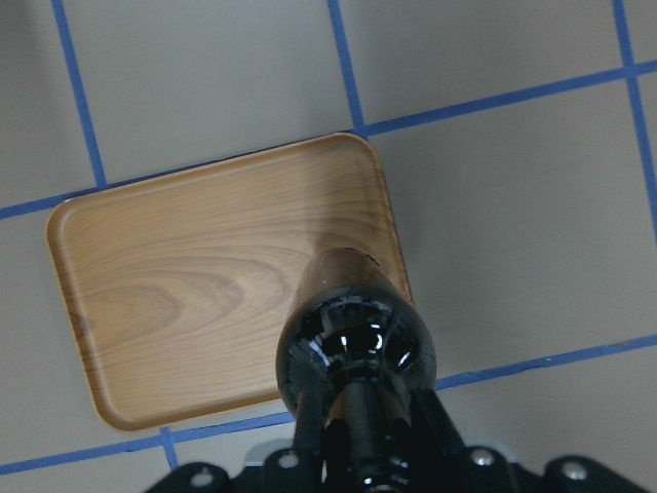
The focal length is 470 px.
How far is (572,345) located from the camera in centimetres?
43.9

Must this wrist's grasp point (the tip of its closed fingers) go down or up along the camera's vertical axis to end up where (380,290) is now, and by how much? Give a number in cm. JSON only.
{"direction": "up", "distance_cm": 3.9}

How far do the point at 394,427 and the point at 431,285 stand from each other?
304mm

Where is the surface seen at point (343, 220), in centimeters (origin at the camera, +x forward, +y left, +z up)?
(43.2, -0.9, 2.3)

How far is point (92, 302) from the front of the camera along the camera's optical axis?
1.458 ft

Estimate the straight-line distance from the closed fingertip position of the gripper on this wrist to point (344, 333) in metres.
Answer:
0.040

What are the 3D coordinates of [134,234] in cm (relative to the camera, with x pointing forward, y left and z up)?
(43.9, 18.3, 1.0)

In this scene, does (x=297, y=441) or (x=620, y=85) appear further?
(x=620, y=85)

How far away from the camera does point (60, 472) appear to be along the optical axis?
0.462 m

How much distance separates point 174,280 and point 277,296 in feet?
0.320

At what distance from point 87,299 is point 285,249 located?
0.632 feet

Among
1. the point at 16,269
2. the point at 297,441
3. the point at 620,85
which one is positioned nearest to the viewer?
the point at 297,441

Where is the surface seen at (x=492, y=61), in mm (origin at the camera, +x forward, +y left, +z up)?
(421, -141, 164)

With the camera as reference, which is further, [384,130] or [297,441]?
[384,130]

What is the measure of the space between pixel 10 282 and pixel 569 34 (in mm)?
560

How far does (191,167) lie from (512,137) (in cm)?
29.2

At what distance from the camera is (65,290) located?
442mm

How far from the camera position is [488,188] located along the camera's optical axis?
1.409 feet

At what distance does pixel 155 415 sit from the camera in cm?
45.3

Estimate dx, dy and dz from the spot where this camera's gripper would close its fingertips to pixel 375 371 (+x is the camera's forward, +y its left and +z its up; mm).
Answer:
(15, -4, 12)

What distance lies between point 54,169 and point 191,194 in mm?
130

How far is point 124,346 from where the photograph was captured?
0.448 m

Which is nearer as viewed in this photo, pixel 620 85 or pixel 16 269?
pixel 620 85

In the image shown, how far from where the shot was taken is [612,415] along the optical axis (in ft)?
1.453

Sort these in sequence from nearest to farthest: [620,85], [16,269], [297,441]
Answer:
[297,441] < [620,85] < [16,269]

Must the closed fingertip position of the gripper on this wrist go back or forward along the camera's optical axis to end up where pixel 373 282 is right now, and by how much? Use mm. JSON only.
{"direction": "forward", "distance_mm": 63}

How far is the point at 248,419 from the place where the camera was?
0.452 metres
